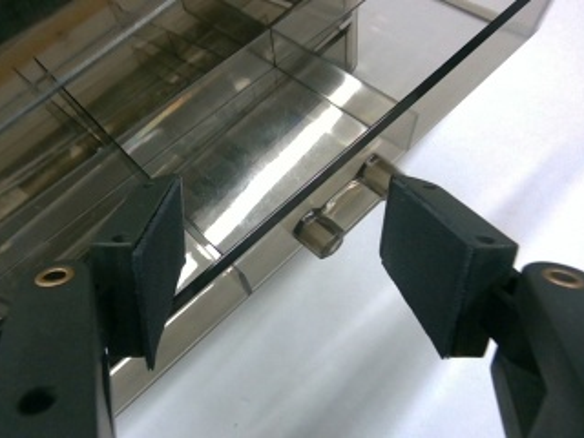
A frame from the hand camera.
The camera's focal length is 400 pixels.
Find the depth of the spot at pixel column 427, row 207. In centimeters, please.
Its depth is about 9.1 cm.
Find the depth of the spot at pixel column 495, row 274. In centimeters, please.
Its depth is about 8.0 cm.
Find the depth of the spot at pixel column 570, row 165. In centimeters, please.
Its depth is about 20.7 cm.
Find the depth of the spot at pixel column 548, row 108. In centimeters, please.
Its depth is about 22.7 cm.
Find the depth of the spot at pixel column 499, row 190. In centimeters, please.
Its depth is about 20.4 cm.
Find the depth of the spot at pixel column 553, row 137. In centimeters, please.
Its depth is about 21.6 cm.
